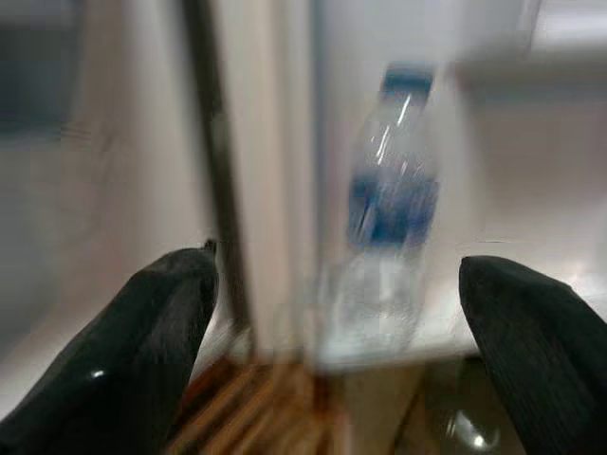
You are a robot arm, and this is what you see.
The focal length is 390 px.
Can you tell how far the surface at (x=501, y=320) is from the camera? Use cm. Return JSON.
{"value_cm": 8.2}

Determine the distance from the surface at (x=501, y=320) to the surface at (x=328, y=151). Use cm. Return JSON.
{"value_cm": 22.0}

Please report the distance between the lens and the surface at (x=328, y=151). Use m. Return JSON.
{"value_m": 0.287}

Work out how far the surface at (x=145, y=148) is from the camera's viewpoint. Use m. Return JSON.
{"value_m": 0.329}

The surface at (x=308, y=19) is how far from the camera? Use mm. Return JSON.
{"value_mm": 214}

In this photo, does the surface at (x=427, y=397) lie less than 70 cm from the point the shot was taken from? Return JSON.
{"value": false}

